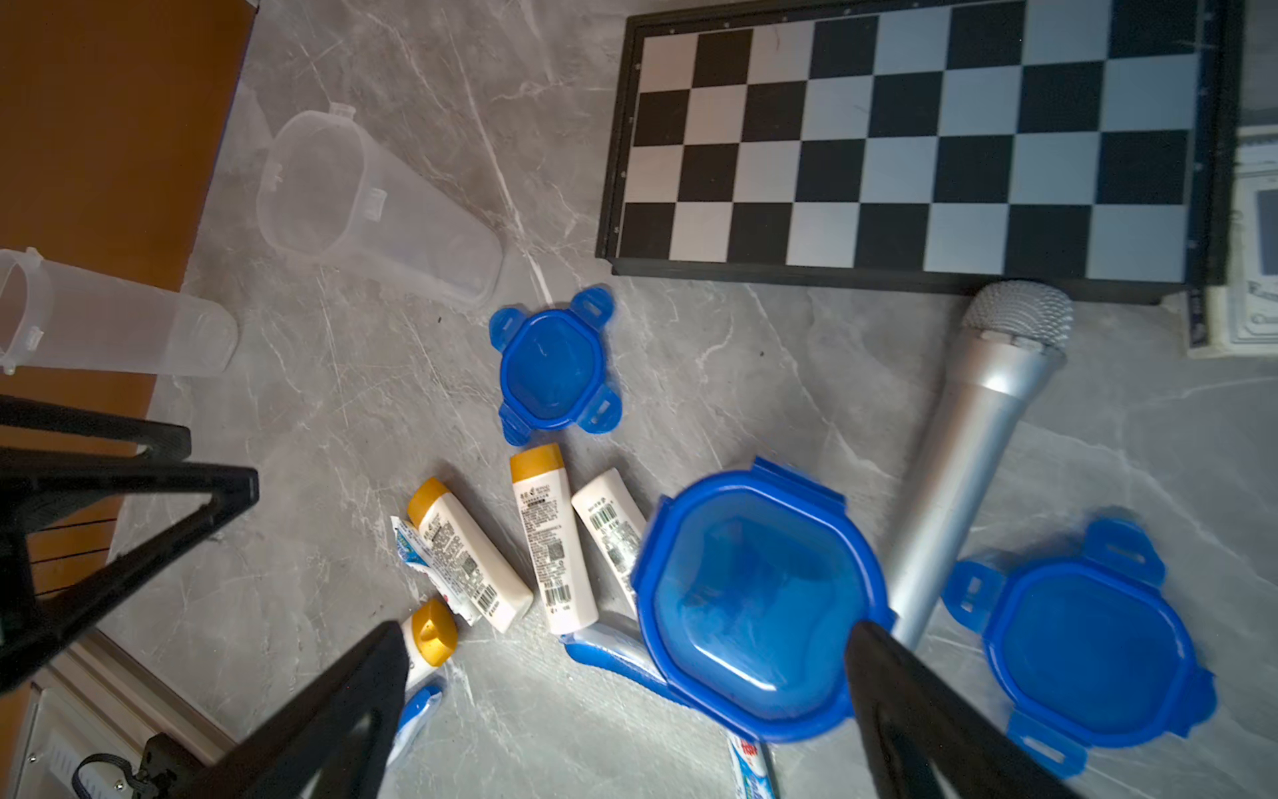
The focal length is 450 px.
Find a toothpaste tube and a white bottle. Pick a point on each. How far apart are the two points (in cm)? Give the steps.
Toothpaste tube: pixel (459, 603), depth ≈ 33.7 cm
White bottle: pixel (539, 475), depth ≈ 31.8 cm
Difference in the image plane ≈ 11.3 cm
Depth difference = 33.7 − 31.8 = 1.9 cm
Total distance = √(difference in the image plane² + depth difference²) = √(11.3² + 1.9²) = 11.5 cm
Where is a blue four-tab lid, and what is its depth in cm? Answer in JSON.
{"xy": [1089, 647], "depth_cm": 23.2}
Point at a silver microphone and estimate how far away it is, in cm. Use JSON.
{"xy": [1005, 356], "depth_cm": 22.5}
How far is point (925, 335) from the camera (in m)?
0.28
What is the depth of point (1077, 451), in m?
0.25
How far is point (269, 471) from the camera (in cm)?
42.6
